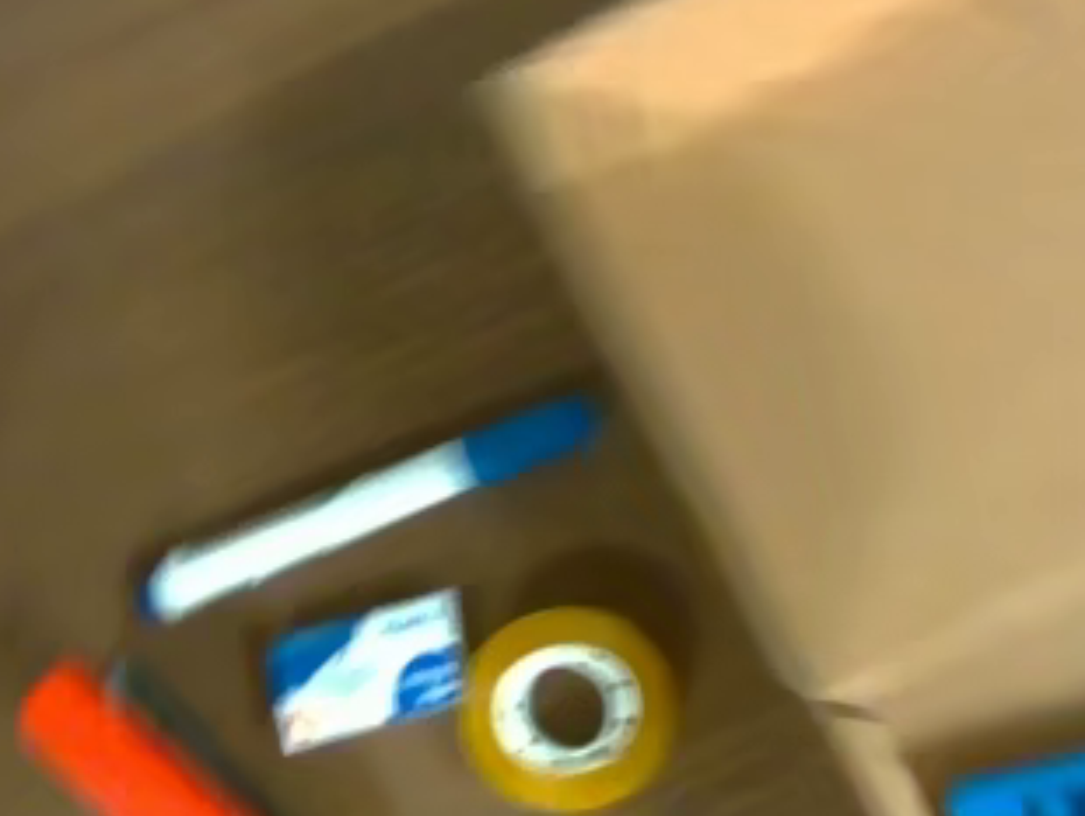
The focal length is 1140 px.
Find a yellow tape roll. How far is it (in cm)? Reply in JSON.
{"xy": [561, 772], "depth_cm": 30.6}
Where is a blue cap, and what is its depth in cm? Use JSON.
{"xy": [540, 436], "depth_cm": 32.0}
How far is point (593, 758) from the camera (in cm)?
30.6
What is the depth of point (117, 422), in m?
0.350
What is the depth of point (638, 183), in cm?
25.9
